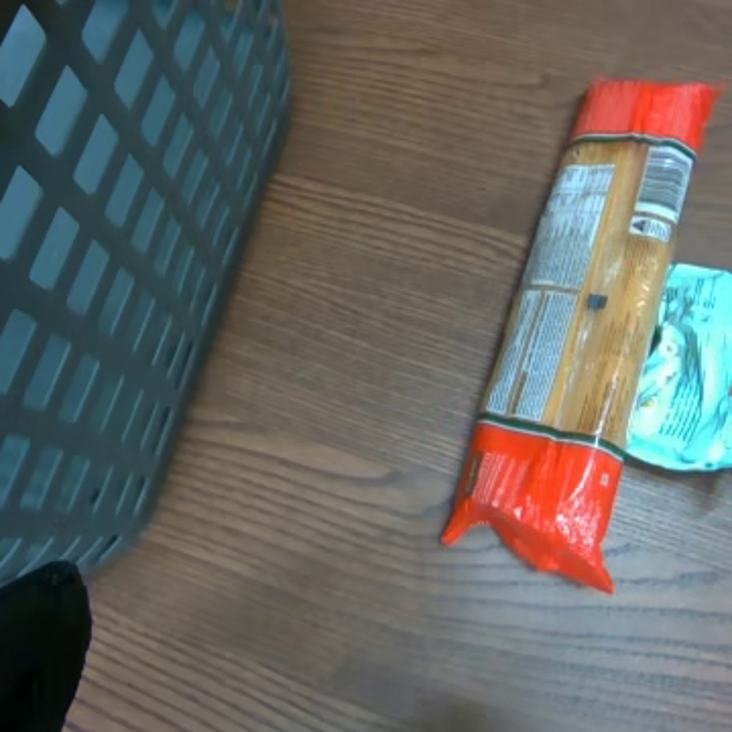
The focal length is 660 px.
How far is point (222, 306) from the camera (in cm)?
38.2
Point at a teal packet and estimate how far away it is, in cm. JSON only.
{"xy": [698, 419], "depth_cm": 33.8}
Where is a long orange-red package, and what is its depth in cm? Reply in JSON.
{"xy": [545, 460], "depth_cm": 32.6}
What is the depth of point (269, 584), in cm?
35.7
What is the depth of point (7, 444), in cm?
21.3
